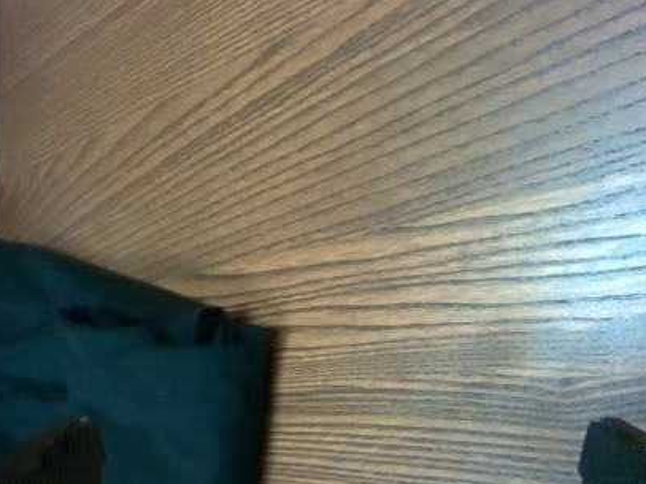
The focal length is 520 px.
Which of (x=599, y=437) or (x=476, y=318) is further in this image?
(x=476, y=318)

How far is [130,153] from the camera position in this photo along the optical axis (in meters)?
0.37

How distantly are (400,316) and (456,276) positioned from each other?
32mm

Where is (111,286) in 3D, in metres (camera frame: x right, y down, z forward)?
(-0.136, 0.029, 0.338)

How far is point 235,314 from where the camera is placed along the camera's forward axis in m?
0.29

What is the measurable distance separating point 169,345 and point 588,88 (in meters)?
0.24

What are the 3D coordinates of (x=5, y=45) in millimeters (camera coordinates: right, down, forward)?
(-301, -186, 500)

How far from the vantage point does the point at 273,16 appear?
298 millimetres

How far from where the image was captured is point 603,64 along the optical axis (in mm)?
195

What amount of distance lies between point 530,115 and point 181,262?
21.8 centimetres

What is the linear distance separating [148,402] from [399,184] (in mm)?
190

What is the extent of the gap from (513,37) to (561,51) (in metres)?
0.02

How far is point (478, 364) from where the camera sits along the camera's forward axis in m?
0.21

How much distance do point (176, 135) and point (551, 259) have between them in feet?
0.80

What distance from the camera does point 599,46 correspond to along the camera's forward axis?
0.644ft

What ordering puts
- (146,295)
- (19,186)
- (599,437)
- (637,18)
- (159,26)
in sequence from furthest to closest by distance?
(19,186)
(159,26)
(146,295)
(637,18)
(599,437)

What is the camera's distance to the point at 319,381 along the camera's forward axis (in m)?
0.26

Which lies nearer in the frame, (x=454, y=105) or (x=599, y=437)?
(x=599, y=437)

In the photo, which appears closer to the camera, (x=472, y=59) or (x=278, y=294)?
(x=472, y=59)

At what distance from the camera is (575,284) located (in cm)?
19.3

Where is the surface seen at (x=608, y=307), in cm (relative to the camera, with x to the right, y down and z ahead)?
(10.6, 2.4, 18.5)

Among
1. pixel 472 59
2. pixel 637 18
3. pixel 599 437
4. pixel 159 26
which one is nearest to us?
pixel 599 437

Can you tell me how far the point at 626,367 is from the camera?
18.0cm
